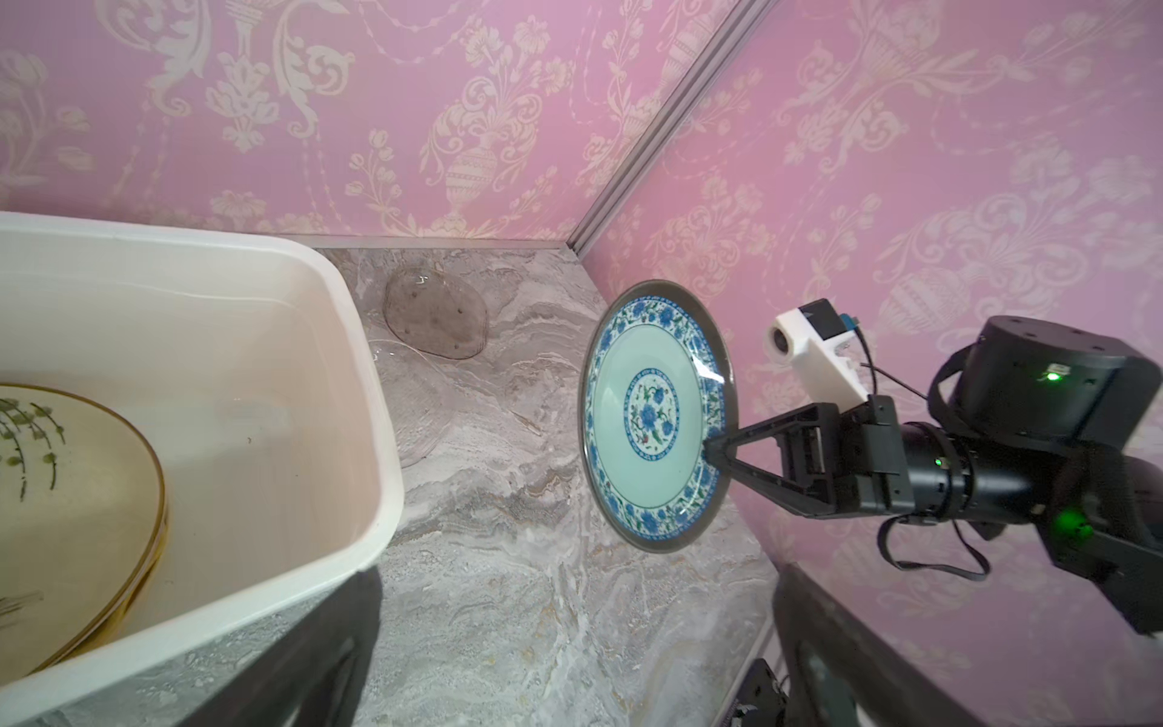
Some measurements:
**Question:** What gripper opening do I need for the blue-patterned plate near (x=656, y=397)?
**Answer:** 11.1 centimetres.

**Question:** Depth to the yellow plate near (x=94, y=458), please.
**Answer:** 27.5 centimetres.

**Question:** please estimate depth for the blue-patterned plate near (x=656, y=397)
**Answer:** 29.0 centimetres.

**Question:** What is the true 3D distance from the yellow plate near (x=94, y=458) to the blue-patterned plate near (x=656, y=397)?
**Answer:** 38.3 centimetres.

